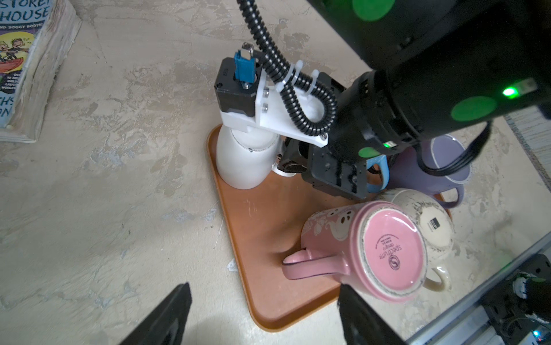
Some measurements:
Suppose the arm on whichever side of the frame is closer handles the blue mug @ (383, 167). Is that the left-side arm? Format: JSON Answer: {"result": "no"}
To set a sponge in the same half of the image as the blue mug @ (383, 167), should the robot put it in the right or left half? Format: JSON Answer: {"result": "right"}
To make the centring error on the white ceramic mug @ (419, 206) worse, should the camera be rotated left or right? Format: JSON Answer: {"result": "left"}
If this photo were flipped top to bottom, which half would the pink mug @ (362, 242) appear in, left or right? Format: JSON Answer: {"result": "right"}
